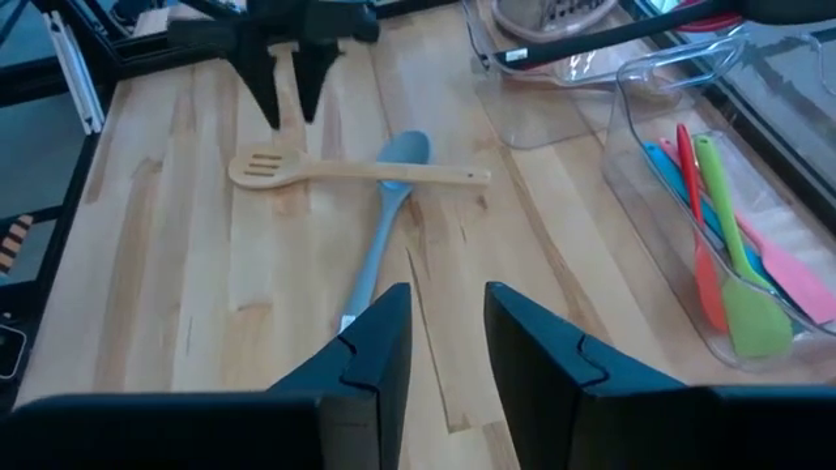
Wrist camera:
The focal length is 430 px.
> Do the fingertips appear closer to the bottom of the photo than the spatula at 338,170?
yes
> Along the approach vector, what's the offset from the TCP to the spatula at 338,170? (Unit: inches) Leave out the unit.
13.5
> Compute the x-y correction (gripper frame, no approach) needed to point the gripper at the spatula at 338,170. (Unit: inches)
left 3.6, then down 1.6
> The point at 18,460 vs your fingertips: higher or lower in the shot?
lower
